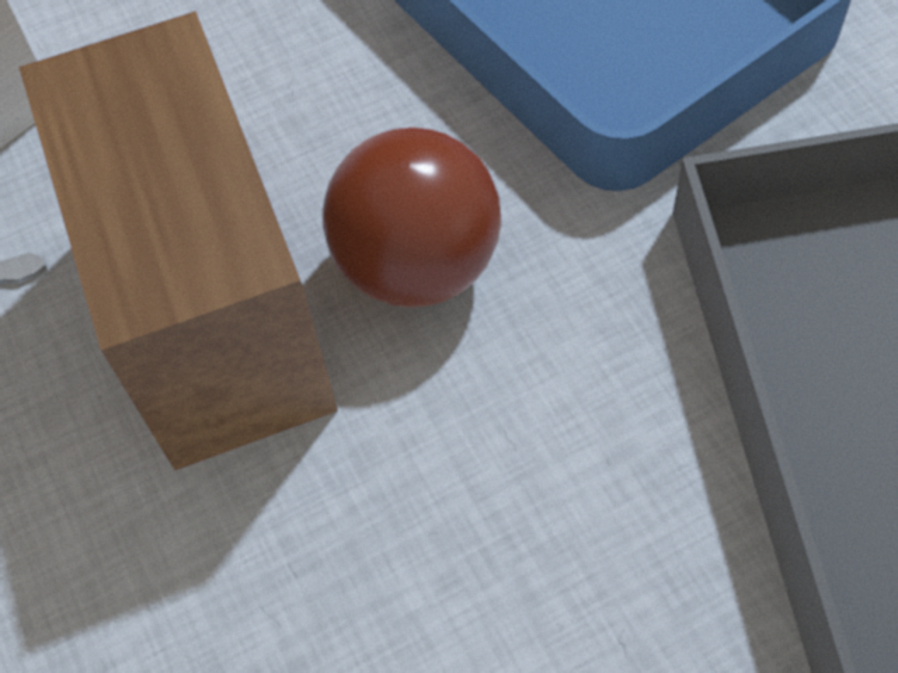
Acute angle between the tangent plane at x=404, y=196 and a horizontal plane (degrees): 23
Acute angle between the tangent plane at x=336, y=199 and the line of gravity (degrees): 36
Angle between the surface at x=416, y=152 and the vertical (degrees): 78
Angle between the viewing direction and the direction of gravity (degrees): 28
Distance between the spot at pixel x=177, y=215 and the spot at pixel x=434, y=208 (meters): 0.054
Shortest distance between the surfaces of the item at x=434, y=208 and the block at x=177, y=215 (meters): 0.010
